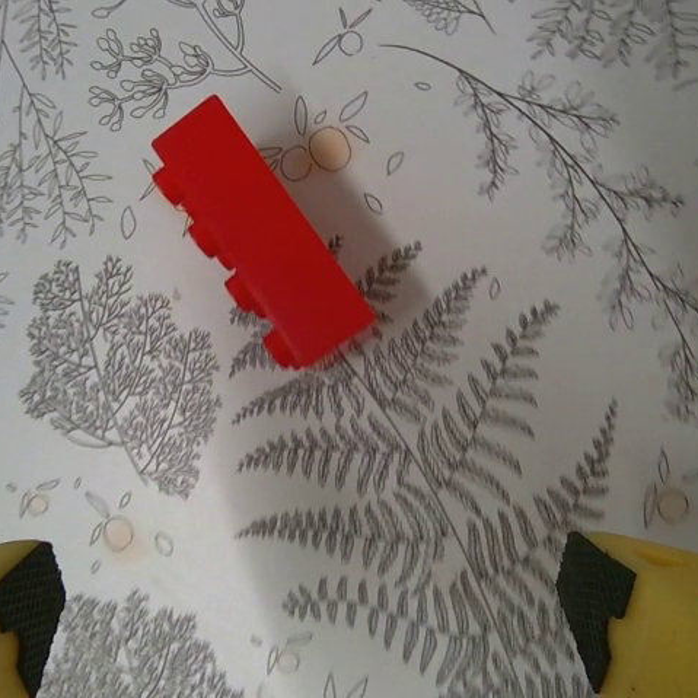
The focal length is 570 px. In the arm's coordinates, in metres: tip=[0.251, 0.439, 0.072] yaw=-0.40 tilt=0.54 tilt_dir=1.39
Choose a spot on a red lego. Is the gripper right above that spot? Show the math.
Red lego: at (287, 279)
Spot straight below the gripper: (336, 501)
Gap right in the image ≈ -0.006 m
Gap up in the image ≈ 0.053 m
Image right, in the arm's axes = (cos(yaw), sin(yaw)) = (cos(-0.40), sin(-0.40)) = (0.921, -0.389)
Image up, in the arm's axes = (-sin(yaw), cos(yaw)) = (0.389, 0.921)
Move = gap right * image right + gap up * image up = -0.006 * (0.921, -0.389) + 0.053 * (0.389, 0.921) = (0.015, 0.051) m
Target = tip + move = (0.251, 0.439) + (0.015, 0.051) = (0.266, 0.490) m
Length of the move = sqrt(0.015^2 + 0.051^2) = 0.053 m
Lined up (within 0.02 m)? 0.053 >= 0.02, so no
